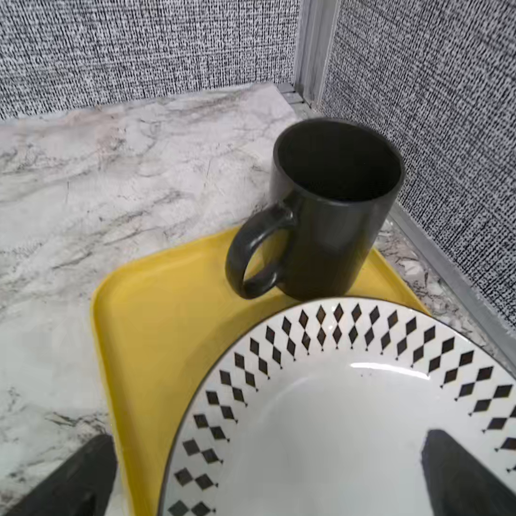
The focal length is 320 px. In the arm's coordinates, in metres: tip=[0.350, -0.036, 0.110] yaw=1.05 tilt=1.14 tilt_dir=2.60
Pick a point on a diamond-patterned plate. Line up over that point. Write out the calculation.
Diamond-patterned plate: pixel (340, 441)
Going straight down, the gripper lands at: (257, 496)
Error right in the image: about 0.048 m
Error up in the image: about 0.025 m
Image right, in the arm's axes = (cos(yaw), sin(yaw)) = (cos(1.05), sin(1.05)) = (0.498, 0.867)
Image up, in the arm's axes = (-sin(yaw), cos(yaw)) = (-0.867, 0.498)
Move = error right * image right + error up * image up = 0.048 * (0.498, 0.867) + 0.025 * (-0.867, 0.498) = (0.002, 0.054) m
Goal = tip + move = (0.350, -0.036) + (0.002, 0.054) = (0.352, 0.018) m
Distance to move = sqrt(0.002^2 + 0.054^2) = 0.054 m
Lined up before the move (within 0.02 m)? 0.054 >= 0.02, so no
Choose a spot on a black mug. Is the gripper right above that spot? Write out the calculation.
Black mug: pixel (335, 210)
Going straight down, the gripper lands at: (257, 496)
Error right in the image: about 0.037 m
Error up in the image: about 0.118 m
Image right, in the arm's axes = (cos(yaw), sin(yaw)) = (cos(1.05), sin(1.05)) = (0.498, 0.867)
Image up, in the arm's axes = (-sin(yaw), cos(yaw)) = (-0.867, 0.498)
Move = error right * image right + error up * image up = 0.037 * (0.498, 0.867) + 0.118 * (-0.867, 0.498) = (-0.084, 0.091) m
Goal = tip + move = (0.350, -0.036) + (-0.084, 0.091) = (0.266, 0.055) m
Distance to move = sqrt((-0.084)^2 + 0.091^2) = 0.124 m
Lined up (within 0.02 m)? 0.124 >= 0.02, so no
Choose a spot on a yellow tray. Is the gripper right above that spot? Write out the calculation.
Yellow tray: pixel (158, 314)
Going straight down, the gripper lands at: (257, 496)
Error right in the image: about -0.076 m
Error up in the image: about 0.104 m
Image right, in the arm's axes = (cos(yaw), sin(yaw)) = (cos(1.05), sin(1.05)) = (0.498, 0.867)
Image up, in the arm's axes = (-sin(yaw), cos(yaw)) = (-0.867, 0.498)
Move = error right * image right + error up * image up = -0.076 * (0.498, 0.867) + 0.104 * (-0.867, 0.498) = (-0.128, -0.014) m
Goal = tip + move = (0.350, -0.036) + (-0.128, -0.014) = (0.222, -0.050) m
Distance to move = sqrt((-0.128)^2 + (-0.014)^2) = 0.129 m
Lined up (within 0.02 m)? 0.129 >= 0.02, so no
